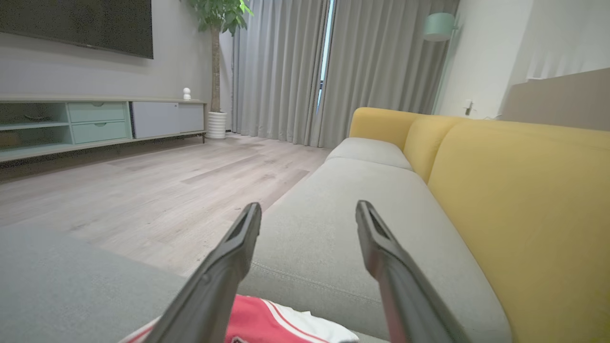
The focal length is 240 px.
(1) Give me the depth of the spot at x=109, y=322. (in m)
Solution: Maybe 0.270 m.
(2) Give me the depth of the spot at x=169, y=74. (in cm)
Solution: I'd say 255.2 cm.
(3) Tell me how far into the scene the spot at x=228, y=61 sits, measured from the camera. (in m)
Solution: Somewhere near 3.405 m.
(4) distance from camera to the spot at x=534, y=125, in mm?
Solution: Somewhere near 660 mm.
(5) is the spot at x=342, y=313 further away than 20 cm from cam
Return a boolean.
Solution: True
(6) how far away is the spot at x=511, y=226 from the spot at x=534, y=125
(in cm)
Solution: ~36.3 cm
